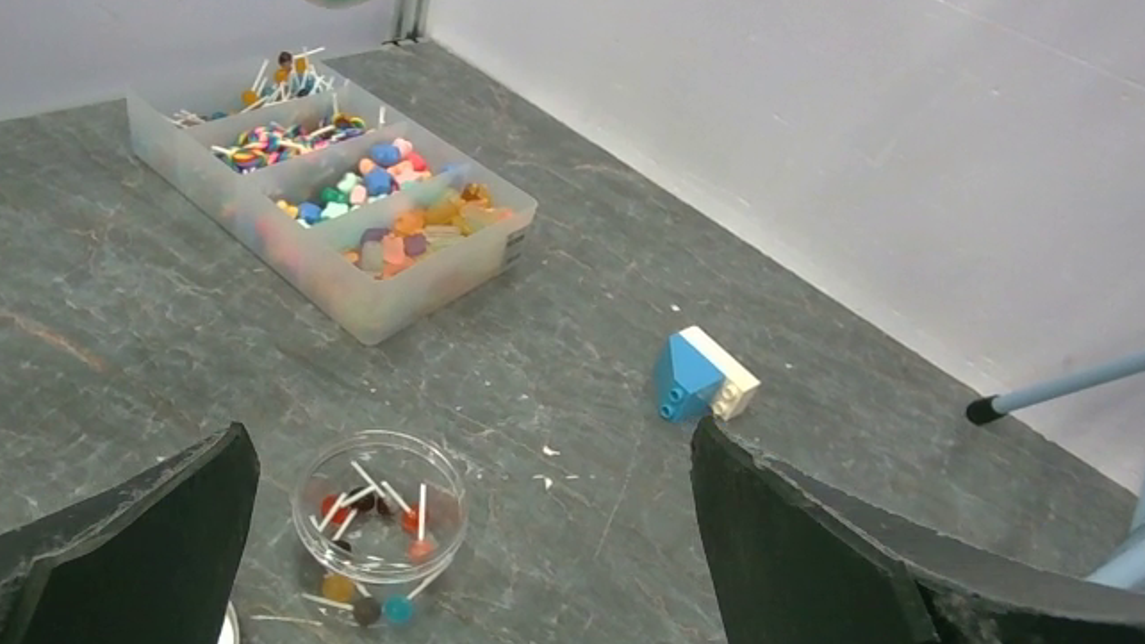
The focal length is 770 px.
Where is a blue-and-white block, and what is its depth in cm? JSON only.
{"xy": [701, 377], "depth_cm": 51.8}
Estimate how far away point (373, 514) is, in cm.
42.2
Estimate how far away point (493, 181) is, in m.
0.609
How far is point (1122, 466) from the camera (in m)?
0.583
